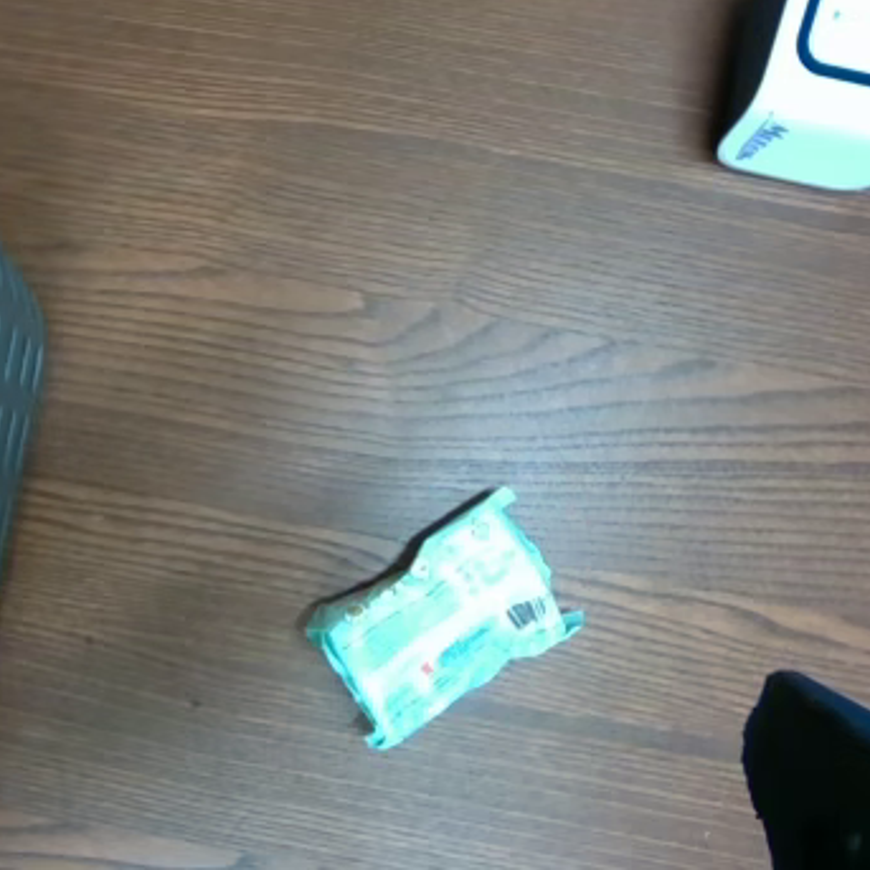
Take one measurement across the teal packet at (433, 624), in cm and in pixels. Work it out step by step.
True span ≈ 11.0 cm
Opposite edges: (343, 681), (541, 558)
Span in pixels = sqrt((541 - 343)^2 + (681 - 558)^2) = 233 px
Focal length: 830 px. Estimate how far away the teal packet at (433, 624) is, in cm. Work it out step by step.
Distance = focal length * true span / span in pixels = 830 * 11.0 / 233 = 39.2 cm
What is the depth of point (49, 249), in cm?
42.4
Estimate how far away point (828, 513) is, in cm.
42.6
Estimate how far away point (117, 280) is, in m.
0.423
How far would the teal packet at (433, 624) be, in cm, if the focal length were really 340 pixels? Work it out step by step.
Distance = focal length * true span / span in pixels = 340 * 11.0 / 233 = 16.1 cm
